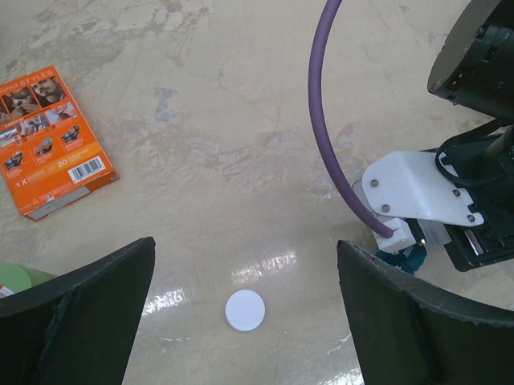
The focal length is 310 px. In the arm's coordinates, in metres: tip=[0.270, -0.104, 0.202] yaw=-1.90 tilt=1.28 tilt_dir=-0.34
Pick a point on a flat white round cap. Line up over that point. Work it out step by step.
Flat white round cap: pixel (245, 310)
Going straight down, the gripper lands at: (244, 295)
Error right in the image: about 0.002 m
Error up in the image: about -0.014 m
Image right, in the arm's axes = (cos(yaw), sin(yaw)) = (cos(-1.90), sin(-1.90)) = (-0.323, -0.946)
Image up, in the arm's axes = (-sin(yaw), cos(yaw)) = (0.946, -0.323)
Move = error right * image right + error up * image up = 0.002 * (-0.323, -0.946) + (-0.014) * (0.946, -0.323) = (-0.014, 0.003) m
Goal = tip + move = (0.270, -0.104) + (-0.014, 0.003) = (0.256, -0.101) m
Distance to move = sqrt((-0.014)^2 + 0.003^2) = 0.014 m
Lined up before the move (within 0.02 m)? 0.014 < 0.02, so yes
